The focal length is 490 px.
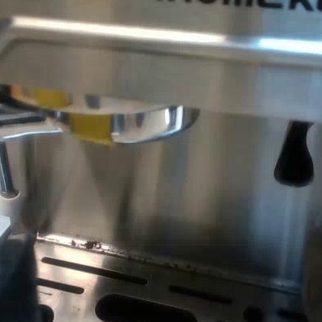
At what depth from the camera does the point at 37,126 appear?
0.642ft

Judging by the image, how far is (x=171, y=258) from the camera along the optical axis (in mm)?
301

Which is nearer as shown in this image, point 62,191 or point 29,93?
point 29,93

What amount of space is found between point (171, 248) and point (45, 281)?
0.250 feet

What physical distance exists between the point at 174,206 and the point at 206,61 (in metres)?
0.181

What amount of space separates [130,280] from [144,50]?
0.673 ft

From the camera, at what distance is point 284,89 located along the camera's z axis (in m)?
0.105

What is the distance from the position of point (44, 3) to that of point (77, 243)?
0.738ft

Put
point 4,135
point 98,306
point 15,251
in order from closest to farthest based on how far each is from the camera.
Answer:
point 15,251 < point 4,135 < point 98,306

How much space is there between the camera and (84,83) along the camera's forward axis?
0.116 m

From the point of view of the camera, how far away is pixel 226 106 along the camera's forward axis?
0.360ft

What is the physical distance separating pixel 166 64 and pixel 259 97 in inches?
0.84

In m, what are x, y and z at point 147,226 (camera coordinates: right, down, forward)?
(-0.008, 0.039, 0.294)

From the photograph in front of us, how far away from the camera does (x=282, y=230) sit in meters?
0.269

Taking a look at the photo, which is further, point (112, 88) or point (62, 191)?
point (62, 191)

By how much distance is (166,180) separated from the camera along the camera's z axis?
0.891 feet

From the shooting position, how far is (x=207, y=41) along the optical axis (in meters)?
0.102

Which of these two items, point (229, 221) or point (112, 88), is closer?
point (112, 88)

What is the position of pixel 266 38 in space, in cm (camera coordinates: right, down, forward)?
(2.1, -2.5, 10.0)

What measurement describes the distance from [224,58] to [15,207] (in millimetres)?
227

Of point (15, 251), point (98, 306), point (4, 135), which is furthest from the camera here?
point (98, 306)

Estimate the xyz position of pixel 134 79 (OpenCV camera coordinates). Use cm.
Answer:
(-0.6, -1.8, 11.2)

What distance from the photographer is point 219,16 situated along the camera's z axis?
10.0 cm
